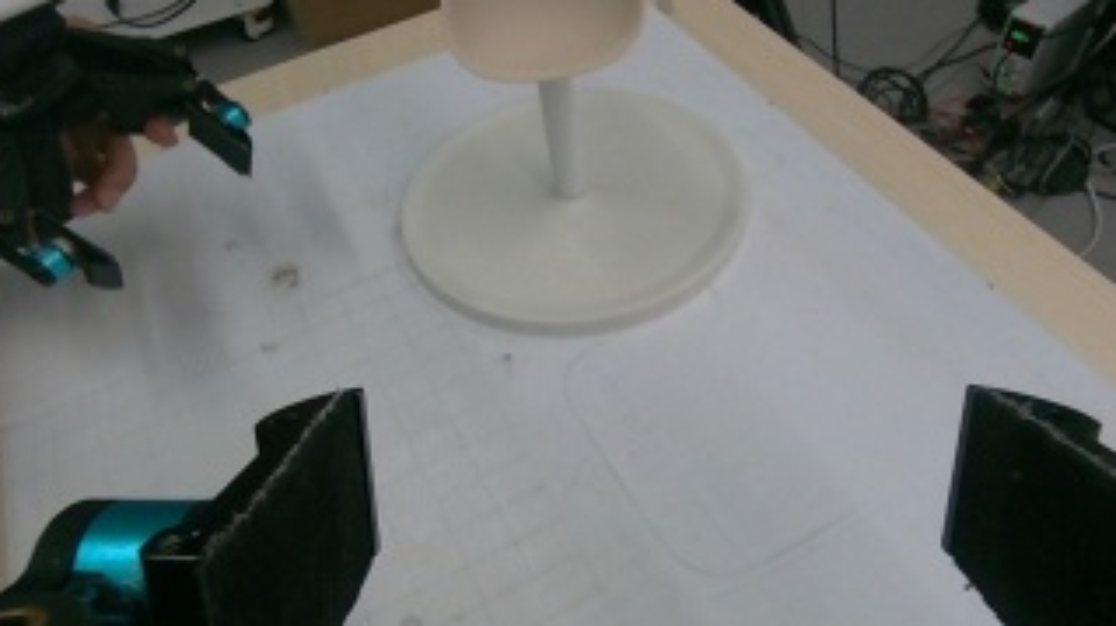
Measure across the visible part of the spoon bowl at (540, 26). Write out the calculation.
Physical size ~ 8.8 cm
Edges: (449, 33), (638, 33)
Size in pixels = 638 - 449 = 189 px
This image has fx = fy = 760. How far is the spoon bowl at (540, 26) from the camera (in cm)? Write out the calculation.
Depth = focal length * physical size / size in pixels = 760 * 8.8 / 189 = 35.4 cm
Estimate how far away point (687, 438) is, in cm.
36.0
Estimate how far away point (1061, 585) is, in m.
0.080
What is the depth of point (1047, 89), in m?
1.452
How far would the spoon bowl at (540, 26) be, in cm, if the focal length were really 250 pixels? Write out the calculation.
Depth = focal length * physical size / size in pixels = 250 * 8.8 / 189 = 11.6 cm
